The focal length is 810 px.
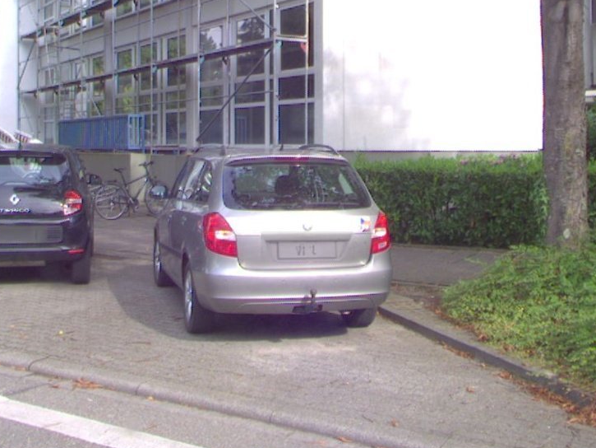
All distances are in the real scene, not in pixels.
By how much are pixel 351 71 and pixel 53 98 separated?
1834cm

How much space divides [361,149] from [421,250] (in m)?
4.40

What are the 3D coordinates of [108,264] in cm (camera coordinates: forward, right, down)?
(1074, -253, 51)

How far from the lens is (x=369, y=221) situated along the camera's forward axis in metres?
6.33

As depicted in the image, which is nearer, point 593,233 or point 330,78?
point 593,233

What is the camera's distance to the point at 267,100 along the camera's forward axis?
1698 cm

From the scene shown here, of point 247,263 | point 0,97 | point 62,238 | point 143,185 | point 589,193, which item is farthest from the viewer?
point 0,97

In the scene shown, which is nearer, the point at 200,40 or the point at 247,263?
the point at 247,263

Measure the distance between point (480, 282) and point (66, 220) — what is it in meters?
4.40

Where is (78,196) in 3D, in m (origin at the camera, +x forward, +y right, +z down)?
(8.91, -2.46, -0.29)

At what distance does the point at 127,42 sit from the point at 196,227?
58.4 feet

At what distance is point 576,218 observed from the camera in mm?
6928

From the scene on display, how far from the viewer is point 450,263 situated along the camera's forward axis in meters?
10.7

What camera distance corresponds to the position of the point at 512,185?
11.2m

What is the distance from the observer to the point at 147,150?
2204 cm

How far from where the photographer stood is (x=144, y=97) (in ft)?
81.3

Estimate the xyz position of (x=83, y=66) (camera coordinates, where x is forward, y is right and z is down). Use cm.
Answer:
(2572, -703, -495)

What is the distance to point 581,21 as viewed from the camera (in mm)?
6787

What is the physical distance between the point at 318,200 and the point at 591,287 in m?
2.71

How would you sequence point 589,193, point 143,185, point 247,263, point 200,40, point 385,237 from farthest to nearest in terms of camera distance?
1. point 200,40
2. point 143,185
3. point 589,193
4. point 385,237
5. point 247,263

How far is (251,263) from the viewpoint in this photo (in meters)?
6.09

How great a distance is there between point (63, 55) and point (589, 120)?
2401 cm

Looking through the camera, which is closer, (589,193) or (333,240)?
(333,240)
